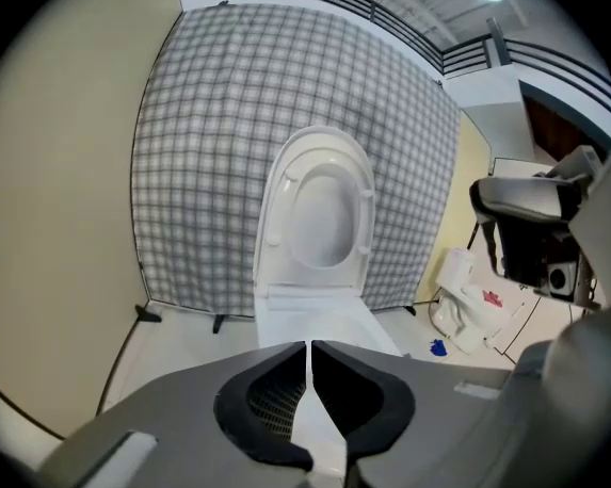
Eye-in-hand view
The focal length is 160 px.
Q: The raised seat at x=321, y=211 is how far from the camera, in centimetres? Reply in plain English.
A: Seen from the camera, the raised seat at x=321, y=211 lies at a depth of 51.5 cm.
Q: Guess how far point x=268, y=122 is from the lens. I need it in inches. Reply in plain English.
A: Along the camera's viewing axis, point x=268, y=122 is 22.3 in out.
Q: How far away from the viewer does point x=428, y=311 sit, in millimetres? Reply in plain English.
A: Point x=428, y=311 has a depth from the camera of 1178 mm.
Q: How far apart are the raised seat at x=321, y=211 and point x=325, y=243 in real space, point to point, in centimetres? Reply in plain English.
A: The 3D distance between the raised seat at x=321, y=211 and point x=325, y=243 comes to 10.8 cm.
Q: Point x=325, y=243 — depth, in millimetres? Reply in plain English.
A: Point x=325, y=243 has a depth from the camera of 539 mm.
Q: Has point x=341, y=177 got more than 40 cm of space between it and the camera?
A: yes
